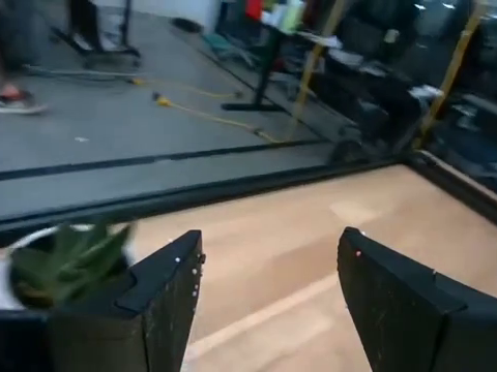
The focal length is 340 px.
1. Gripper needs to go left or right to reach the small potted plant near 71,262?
That's left.
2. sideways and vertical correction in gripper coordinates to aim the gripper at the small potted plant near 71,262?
Go 104mm left and 47mm down.
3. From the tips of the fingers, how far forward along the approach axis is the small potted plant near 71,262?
I'd say 64mm.
